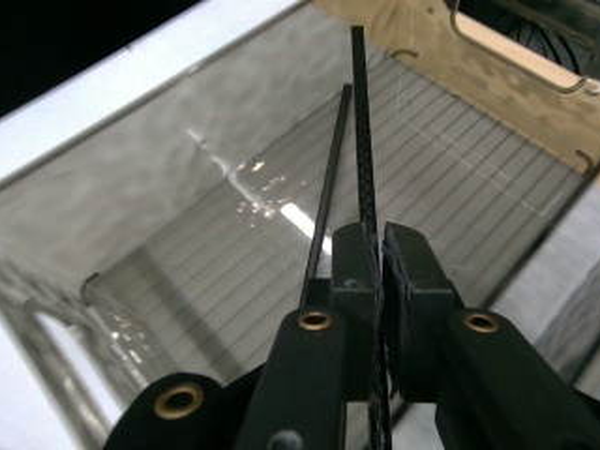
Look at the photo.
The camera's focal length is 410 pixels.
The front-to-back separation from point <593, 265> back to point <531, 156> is 31 mm.
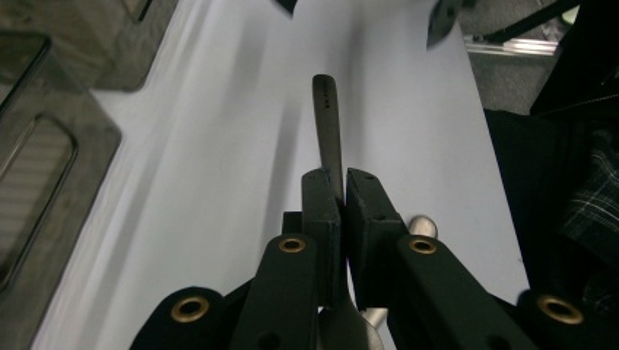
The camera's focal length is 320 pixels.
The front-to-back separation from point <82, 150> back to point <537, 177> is 127 mm.
